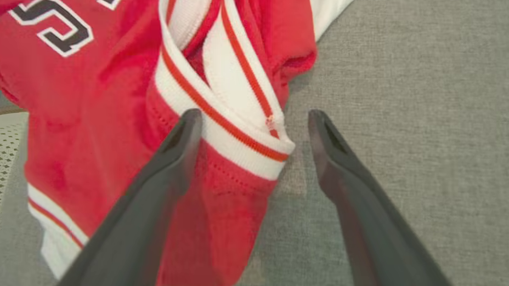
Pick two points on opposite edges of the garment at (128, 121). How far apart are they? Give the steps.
True span ≈ 14.6 cm
Edges: (29, 152), (310, 66)
Apparent span = √((310 - 29)² + (152 - 66)²) = 294 px
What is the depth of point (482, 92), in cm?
13.9
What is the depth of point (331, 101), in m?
0.15
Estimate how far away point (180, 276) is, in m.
0.10
